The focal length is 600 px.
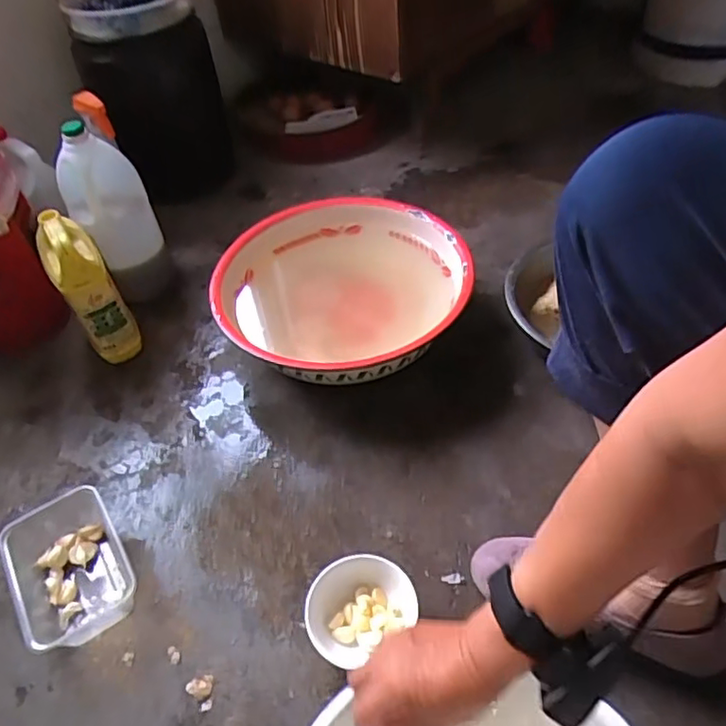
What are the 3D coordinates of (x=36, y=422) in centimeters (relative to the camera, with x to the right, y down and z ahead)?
(-45.9, 8.3, 84.7)

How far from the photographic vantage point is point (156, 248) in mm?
974

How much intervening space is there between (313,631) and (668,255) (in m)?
0.457

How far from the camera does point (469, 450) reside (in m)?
0.744

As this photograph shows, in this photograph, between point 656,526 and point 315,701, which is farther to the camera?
point 315,701

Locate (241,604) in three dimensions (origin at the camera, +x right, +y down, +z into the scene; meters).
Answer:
(-0.131, 0.260, 0.648)

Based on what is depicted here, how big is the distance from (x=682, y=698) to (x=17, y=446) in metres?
0.830

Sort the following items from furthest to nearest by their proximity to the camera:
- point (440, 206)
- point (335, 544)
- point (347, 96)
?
point (347, 96) → point (440, 206) → point (335, 544)

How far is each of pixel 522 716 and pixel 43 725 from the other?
17.76 inches

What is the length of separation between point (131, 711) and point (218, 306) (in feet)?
1.550

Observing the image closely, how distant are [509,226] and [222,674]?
2.591 ft

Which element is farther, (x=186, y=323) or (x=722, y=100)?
(x=722, y=100)

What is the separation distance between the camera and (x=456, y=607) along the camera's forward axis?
2.057 ft

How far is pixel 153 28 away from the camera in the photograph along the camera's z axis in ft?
3.336

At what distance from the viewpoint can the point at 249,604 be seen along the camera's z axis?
2.121 ft

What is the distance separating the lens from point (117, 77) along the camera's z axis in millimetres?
1102

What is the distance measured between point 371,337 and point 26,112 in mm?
744

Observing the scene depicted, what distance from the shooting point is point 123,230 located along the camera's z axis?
3.025 feet

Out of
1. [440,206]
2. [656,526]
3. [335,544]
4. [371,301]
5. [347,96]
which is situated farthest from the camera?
[347,96]

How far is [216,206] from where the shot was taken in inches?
46.27

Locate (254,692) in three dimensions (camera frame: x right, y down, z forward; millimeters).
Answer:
(-106, 322, 589)

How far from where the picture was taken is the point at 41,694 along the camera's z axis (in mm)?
601

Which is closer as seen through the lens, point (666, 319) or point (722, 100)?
point (666, 319)
